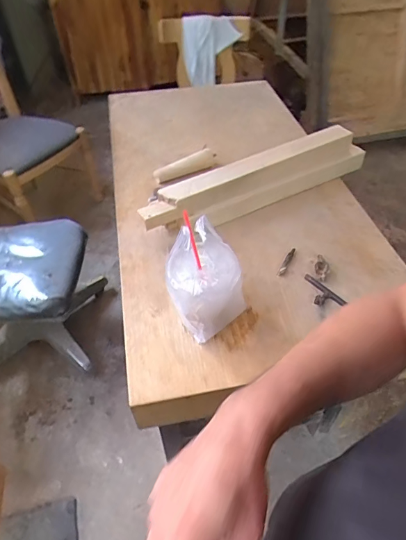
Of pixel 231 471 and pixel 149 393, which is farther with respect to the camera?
pixel 149 393

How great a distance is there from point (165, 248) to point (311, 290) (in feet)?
1.151

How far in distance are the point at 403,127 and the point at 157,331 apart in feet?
7.422

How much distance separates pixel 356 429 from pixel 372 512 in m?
0.489

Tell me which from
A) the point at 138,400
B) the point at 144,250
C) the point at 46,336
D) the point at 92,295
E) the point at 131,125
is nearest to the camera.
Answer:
the point at 138,400

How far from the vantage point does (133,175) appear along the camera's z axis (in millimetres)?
1168

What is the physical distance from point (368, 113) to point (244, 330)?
6.674ft

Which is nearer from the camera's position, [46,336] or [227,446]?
[227,446]

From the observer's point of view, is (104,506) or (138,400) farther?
(104,506)

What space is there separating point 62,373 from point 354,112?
6.949ft

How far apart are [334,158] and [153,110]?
0.829m

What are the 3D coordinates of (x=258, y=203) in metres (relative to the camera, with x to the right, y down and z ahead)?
(0.135, -0.164, 0.953)

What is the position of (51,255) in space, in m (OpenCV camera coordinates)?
(-0.569, -0.056, 1.458)

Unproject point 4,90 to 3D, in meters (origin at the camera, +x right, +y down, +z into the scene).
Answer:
(-1.194, -1.081, 2.342)

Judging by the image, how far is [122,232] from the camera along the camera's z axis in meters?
0.944

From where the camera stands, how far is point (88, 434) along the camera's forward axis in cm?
139.4

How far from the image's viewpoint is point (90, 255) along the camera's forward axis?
7.042 ft

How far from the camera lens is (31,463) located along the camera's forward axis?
1340 mm

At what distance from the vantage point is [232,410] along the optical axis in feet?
1.054

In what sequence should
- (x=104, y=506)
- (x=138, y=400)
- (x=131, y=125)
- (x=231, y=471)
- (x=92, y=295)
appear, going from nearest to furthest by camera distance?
(x=231, y=471) → (x=138, y=400) → (x=104, y=506) → (x=131, y=125) → (x=92, y=295)

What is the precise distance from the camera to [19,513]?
3.988ft

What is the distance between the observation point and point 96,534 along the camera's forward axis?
117.8 cm

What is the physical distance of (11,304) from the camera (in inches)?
50.24
